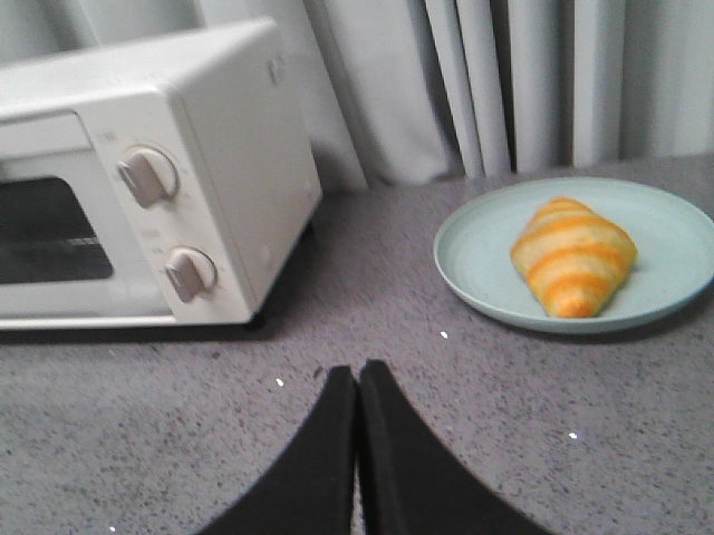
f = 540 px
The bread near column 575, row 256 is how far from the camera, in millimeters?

369

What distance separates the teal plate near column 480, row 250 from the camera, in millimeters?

467

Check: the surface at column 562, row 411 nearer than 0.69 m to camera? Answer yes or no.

Yes

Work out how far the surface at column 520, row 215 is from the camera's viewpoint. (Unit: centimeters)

49.5

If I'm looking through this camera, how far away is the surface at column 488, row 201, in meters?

0.499

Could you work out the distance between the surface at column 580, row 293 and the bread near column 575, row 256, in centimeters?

2.8

